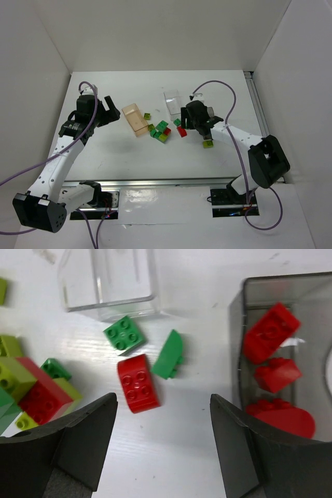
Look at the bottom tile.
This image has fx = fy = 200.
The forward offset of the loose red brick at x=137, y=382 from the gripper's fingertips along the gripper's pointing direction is 0.048 metres.
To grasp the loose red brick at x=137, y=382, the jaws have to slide left.
